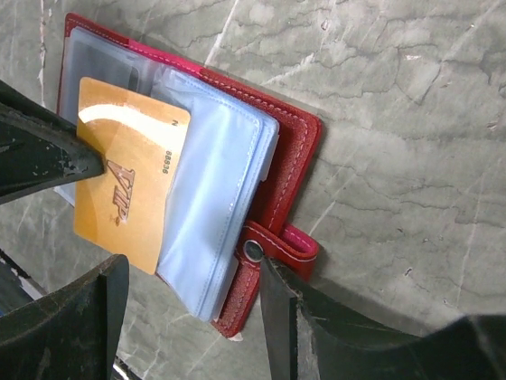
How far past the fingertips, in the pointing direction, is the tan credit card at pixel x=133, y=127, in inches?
Projected onto the approach axis, the distance from the fingertips to the tan credit card at pixel x=133, y=127 comes to 2.3 inches.

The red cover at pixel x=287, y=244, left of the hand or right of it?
From the hand's current position, the red cover at pixel x=287, y=244 is to the right.

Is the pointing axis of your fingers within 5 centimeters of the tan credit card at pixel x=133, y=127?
yes

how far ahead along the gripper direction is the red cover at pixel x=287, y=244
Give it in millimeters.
The red cover at pixel x=287, y=244 lies ahead of the gripper tips, along the gripper axis, by 6 millimeters.

